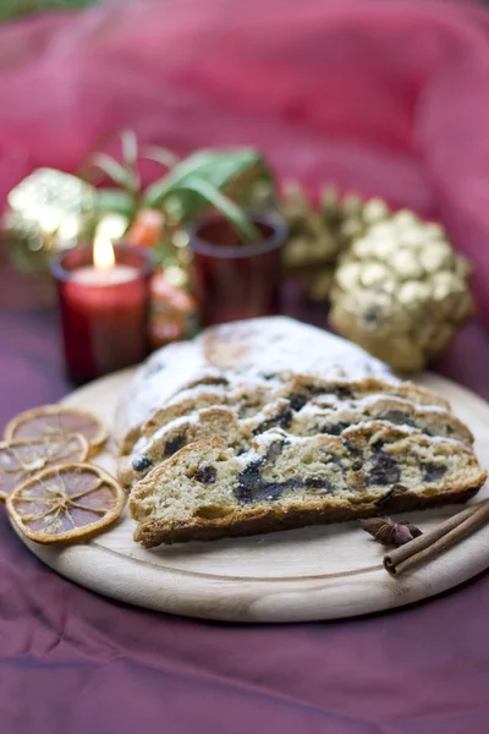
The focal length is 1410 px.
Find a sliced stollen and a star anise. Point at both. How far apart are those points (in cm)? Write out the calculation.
Sliced stollen: pixel (298, 482), depth ~ 61.1 cm
Star anise: pixel (390, 531), depth ~ 59.7 cm
Offset in the image plane ~ 4.3 cm
Depth offset = 61.1 - 59.7 = 1.4 cm
Distance = sqrt(offset in the image plane**2 + depth offset**2) = sqrt(4.3**2 + 1.4**2) = 4.5 cm
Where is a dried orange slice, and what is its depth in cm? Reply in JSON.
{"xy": [66, 503], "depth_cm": 61.8}
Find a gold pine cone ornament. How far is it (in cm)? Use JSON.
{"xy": [401, 291], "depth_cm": 72.7}
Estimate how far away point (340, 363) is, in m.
0.672
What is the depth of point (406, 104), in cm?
98.8
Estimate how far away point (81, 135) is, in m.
0.962
